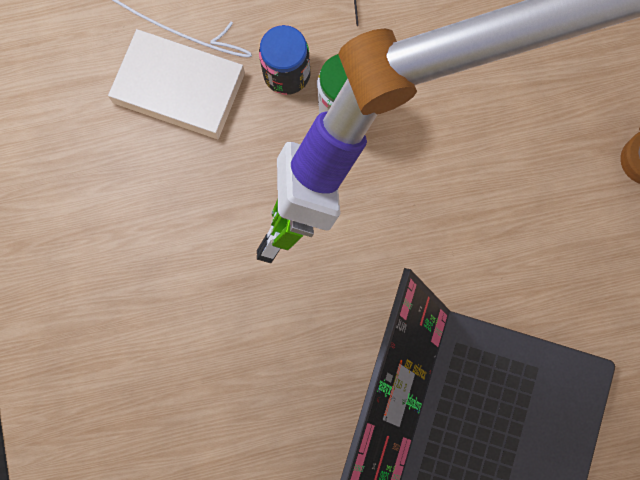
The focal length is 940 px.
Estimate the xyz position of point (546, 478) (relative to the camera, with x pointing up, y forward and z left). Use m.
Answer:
(-0.302, 1.189, -0.287)

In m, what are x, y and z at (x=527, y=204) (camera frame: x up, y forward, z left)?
(0.048, 1.275, -0.282)

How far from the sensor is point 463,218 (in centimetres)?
127.2

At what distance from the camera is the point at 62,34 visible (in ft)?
4.39

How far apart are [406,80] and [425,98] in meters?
0.50

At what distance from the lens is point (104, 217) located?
128.2 centimetres

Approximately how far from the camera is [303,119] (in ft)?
4.28

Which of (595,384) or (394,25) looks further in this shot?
(394,25)

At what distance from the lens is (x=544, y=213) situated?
50.07 inches

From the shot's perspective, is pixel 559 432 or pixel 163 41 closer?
pixel 559 432

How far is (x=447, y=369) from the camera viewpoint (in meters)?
1.22

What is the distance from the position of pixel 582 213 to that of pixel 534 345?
0.639ft

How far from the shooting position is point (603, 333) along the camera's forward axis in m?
1.24

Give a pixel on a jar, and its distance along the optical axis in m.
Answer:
[285,59], 1.223 m

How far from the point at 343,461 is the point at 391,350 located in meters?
0.23

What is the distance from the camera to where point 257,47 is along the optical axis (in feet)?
4.36

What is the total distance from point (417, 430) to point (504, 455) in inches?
4.49
